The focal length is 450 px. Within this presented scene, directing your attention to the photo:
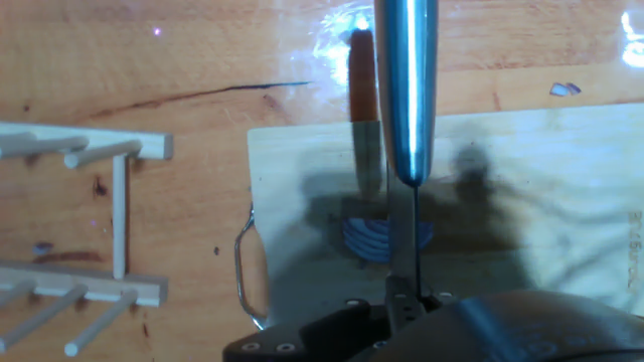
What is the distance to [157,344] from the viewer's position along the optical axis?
0.405 meters

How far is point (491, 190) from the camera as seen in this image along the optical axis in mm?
365

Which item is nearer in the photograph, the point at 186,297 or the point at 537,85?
the point at 537,85

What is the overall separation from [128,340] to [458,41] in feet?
1.245

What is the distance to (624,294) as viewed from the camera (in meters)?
0.375

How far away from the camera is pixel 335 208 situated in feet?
1.211

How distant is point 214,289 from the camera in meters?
0.397

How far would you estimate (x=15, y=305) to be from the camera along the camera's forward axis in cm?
40.0

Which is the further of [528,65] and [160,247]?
[160,247]

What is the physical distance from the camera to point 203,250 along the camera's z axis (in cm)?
39.2

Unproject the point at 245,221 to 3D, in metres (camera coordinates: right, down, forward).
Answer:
(-0.071, 0.033, 0.388)

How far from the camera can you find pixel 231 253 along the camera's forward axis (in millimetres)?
392

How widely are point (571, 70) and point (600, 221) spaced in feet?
0.404

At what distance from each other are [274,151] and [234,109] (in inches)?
1.96

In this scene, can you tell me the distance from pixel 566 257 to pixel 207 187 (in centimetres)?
30.1

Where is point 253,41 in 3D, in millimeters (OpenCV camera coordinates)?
(-61, -113, 366)

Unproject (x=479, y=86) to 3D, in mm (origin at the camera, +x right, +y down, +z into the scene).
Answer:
(122, -78, 369)

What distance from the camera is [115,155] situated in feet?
1.049

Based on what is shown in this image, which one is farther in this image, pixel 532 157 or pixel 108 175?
pixel 108 175

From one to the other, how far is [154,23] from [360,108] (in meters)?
0.178

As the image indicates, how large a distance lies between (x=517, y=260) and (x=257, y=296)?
0.221 meters
